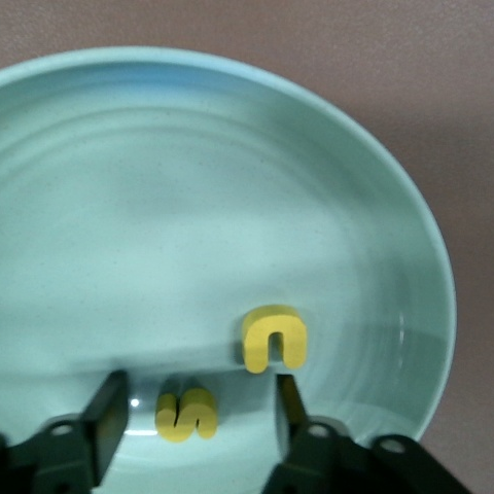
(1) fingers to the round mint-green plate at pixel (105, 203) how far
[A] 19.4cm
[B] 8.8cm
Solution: B
